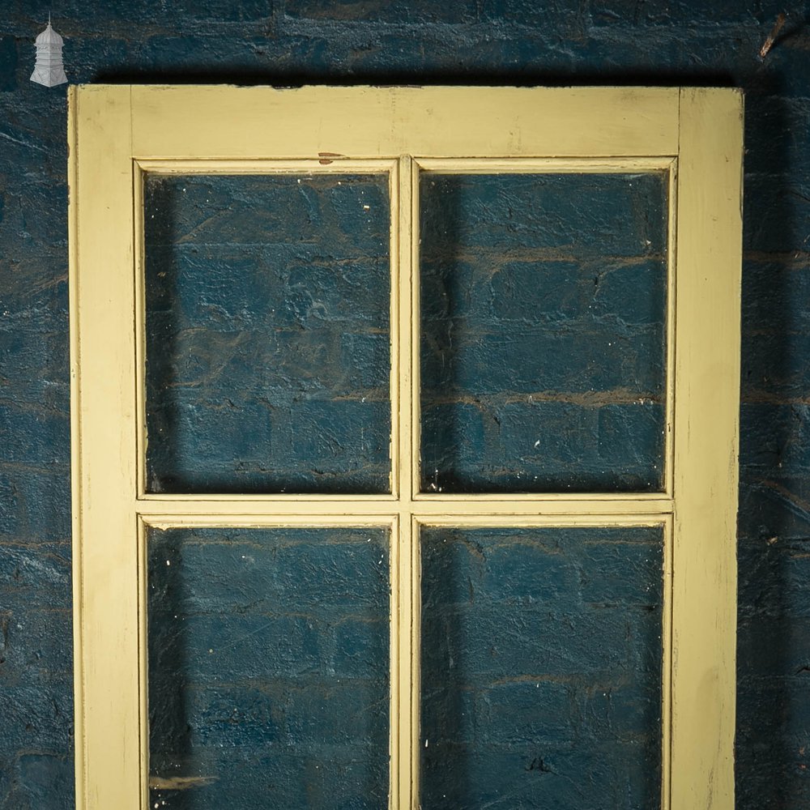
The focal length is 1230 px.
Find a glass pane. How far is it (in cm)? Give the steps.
Pixel: (543, 333)
Endpoints: (539, 491), (546, 175)
Apparent size = sqrt((546 - 539)**2 + (491 - 175)**2) = 316 px
Actual size ~ 33.0 cm
Distance from the camera = focal length * actual size / apparent size = 1230 * 33.0 / 316 = 128.4 cm
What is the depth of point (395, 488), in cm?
126.2
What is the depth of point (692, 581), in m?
1.258
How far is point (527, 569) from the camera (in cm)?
129.0
